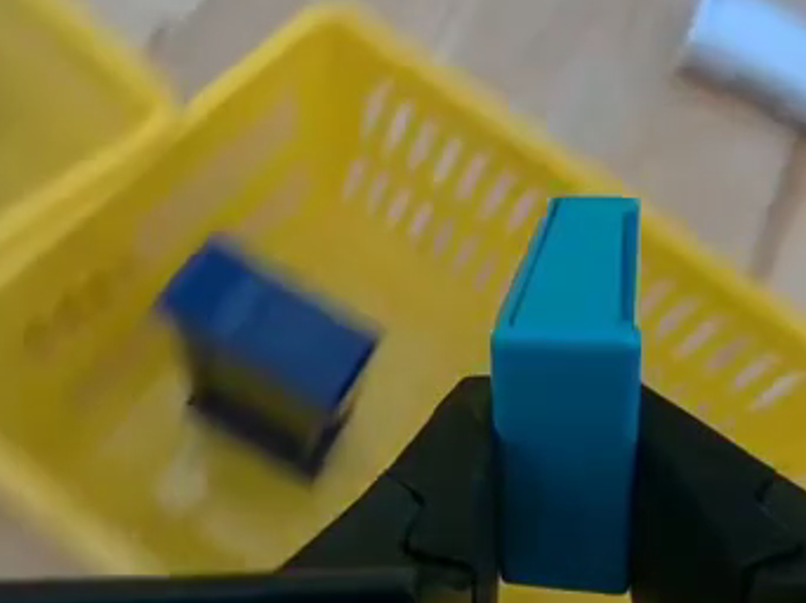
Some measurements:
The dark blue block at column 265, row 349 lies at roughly 12.8 centimetres from the camera.
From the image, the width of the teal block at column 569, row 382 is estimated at 1.6 centimetres.
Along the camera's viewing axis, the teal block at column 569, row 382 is 8.1 centimetres out.
